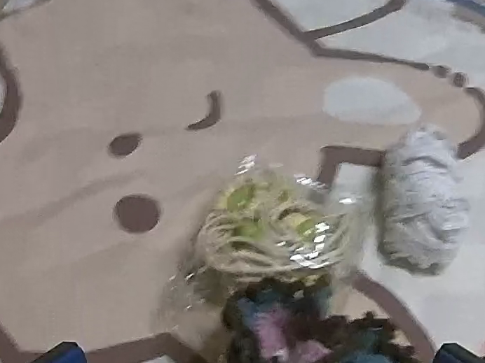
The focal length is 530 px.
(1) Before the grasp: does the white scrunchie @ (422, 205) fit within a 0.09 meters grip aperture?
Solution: yes
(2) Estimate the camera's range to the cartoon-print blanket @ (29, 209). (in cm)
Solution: It's about 26.4 centimeters away.
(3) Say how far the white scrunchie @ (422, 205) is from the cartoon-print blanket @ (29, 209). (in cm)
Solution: It comes to 20.8 centimeters.
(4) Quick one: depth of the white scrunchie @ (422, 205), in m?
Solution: Approximately 0.261 meters.
